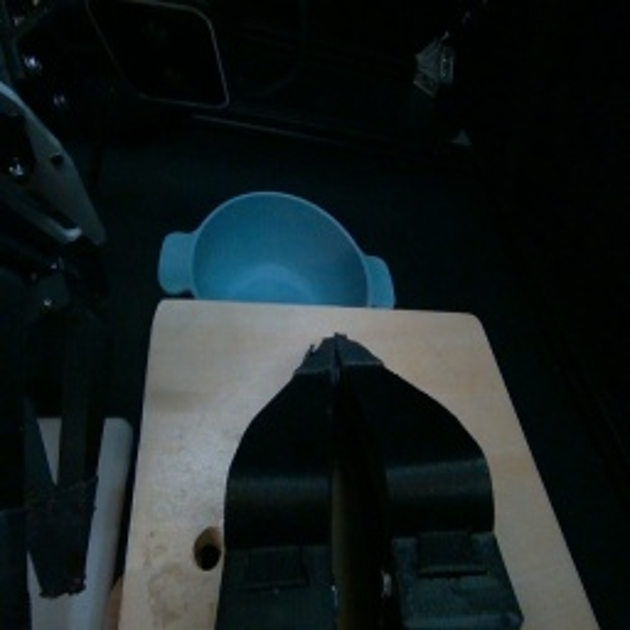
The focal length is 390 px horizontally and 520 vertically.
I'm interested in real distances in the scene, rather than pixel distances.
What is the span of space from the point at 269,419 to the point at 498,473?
103 millimetres

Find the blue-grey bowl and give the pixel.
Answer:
(271, 254)

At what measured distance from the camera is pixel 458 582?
0.07m

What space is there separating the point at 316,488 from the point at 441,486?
24 mm

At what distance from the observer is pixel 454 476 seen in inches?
2.85

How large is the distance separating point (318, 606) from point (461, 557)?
0.03 meters

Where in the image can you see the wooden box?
(247, 407)

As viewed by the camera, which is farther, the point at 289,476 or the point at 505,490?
the point at 505,490

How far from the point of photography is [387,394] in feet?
0.32

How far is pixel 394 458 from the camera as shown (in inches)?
3.01

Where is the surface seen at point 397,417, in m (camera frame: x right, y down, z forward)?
(0.019, 0.018, 0.089)

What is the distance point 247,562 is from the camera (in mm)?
71

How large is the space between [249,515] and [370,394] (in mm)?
40

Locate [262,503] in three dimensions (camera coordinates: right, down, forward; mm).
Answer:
(-10, 26, 72)

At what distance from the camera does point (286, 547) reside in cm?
7.2

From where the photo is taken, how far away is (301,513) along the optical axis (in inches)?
2.81

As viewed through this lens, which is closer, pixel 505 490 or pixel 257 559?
pixel 257 559

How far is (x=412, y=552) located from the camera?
7.1 centimetres
